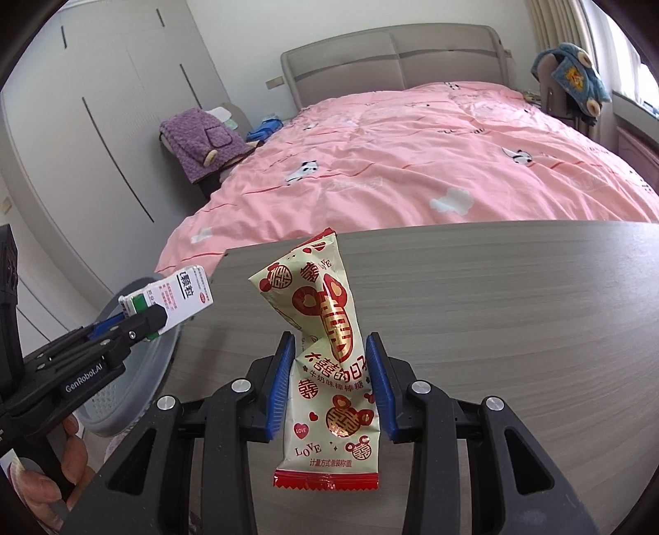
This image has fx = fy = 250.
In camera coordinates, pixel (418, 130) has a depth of six hundred fifty-five millimetres.
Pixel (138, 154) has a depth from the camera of one thousand seventy-six millimetres.
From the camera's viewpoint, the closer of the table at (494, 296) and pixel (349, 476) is pixel (349, 476).
